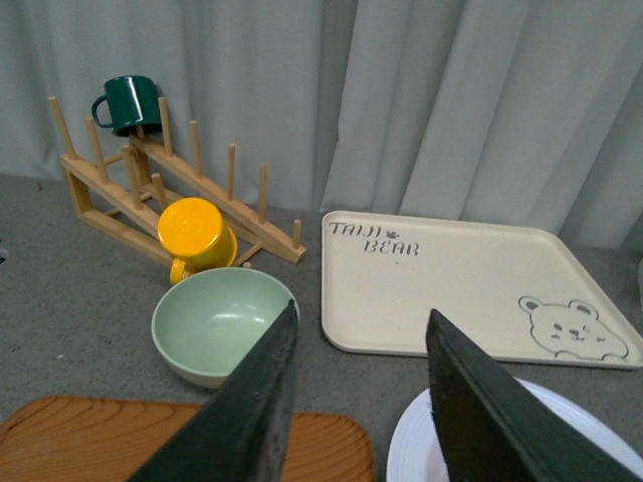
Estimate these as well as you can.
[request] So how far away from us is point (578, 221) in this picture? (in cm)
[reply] Approx. 66.7cm.
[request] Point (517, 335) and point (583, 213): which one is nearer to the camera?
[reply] Point (517, 335).
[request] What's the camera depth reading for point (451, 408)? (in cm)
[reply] Approx. 8.2cm.
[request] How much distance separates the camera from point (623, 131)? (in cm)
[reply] Approx. 57.7cm.
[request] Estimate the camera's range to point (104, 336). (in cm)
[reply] Approx. 41.1cm.
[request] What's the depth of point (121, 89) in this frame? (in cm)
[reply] Approx. 54.1cm.
